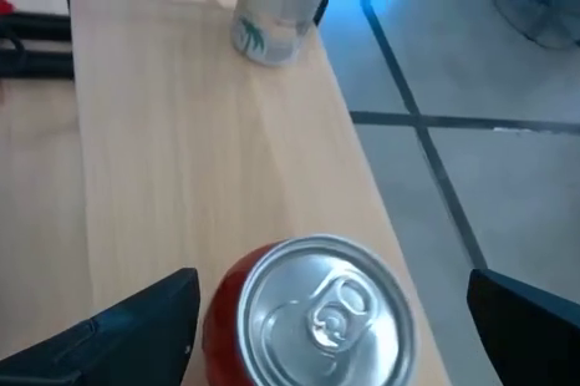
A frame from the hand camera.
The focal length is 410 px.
**wrist cam: the pale can at pixel (271,29) above or below the jaws' center line, how far**
8.2 cm up

**Say whether the arm needs to shift left or right to align with the pale can at pixel (271,29).**
left

**Report the distance the red can at pixel (315,343) lies ahead of the fingertips along the gripper's heading.**
about 1.3 cm

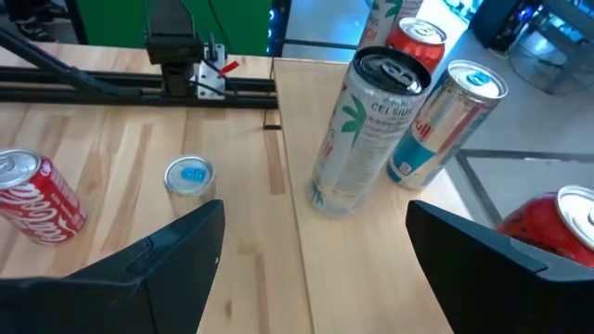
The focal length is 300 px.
**Say whether the arm needs to shift left or right to align with the silver-blue can at pixel (445,121).**
right

**Report the distance the Coca-Cola can at pixel (38,200) lies ahead of the fingertips along the gripper's heading.**
about 18.4 cm

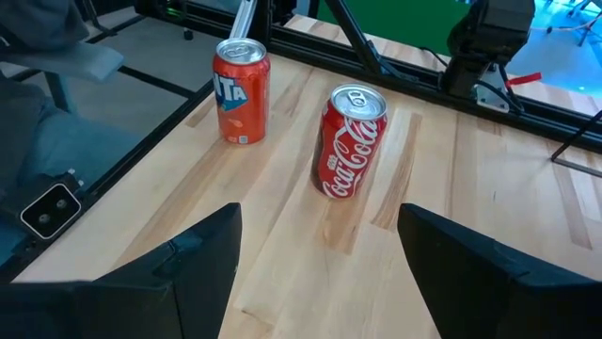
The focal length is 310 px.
**Say whether the arm needs to shift left or right to align with the Coca-Cola can at pixel (350,141).**
right

**Report the distance the Coca-Cola can at pixel (350,141) lies ahead of the fingertips along the gripper's heading.**
about 18.6 cm

